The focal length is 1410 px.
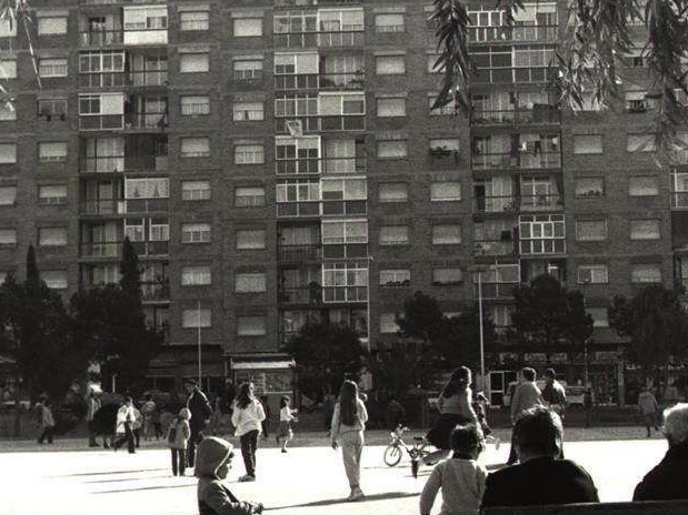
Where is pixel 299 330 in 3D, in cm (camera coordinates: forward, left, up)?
(7312, 230, -377)

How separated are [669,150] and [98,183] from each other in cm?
7213

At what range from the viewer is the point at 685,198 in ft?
246

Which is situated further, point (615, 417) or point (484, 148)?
point (484, 148)

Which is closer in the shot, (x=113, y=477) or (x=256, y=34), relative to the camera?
(x=113, y=477)

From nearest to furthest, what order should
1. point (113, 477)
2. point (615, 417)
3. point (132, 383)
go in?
point (113, 477) < point (615, 417) < point (132, 383)

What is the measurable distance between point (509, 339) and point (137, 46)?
25481 millimetres

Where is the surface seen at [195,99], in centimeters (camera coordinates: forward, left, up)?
(7633, 801, 853)

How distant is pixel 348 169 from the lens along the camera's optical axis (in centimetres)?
7550

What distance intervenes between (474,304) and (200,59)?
19.8m

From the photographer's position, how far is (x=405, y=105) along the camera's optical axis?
75150 mm

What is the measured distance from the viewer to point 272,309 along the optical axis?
75.6 metres

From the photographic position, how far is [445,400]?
17.6 meters

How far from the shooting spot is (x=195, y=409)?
2443 cm

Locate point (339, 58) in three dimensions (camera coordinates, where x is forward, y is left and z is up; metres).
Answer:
(76.04, 0.23, 10.74)

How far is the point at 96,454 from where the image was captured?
116ft

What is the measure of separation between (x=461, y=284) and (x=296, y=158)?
11.1 m

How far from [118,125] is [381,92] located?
14.3 meters

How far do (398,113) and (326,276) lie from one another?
31.3 ft

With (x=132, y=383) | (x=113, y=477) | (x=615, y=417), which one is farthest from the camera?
(x=132, y=383)

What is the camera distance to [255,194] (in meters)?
75.9

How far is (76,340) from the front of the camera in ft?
226

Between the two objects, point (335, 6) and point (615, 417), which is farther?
point (335, 6)
